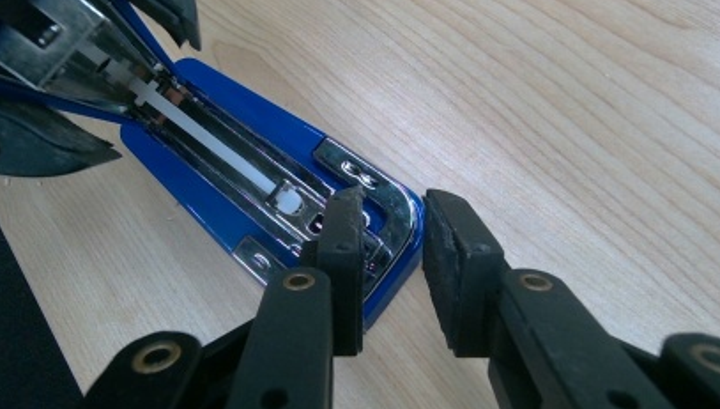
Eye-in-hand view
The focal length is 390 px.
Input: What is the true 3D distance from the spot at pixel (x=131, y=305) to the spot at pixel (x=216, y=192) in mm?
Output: roughly 61 mm
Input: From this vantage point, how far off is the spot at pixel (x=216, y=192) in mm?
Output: roughly 132 mm
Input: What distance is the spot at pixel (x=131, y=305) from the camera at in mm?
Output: roughly 150 mm
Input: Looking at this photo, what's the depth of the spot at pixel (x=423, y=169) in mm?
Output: roughly 144 mm
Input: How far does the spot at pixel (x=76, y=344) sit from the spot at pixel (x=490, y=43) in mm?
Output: roughly 202 mm
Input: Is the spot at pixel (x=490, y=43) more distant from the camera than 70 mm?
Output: yes
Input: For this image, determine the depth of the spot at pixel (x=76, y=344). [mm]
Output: roughly 149 mm
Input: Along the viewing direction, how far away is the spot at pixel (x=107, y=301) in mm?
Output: roughly 152 mm
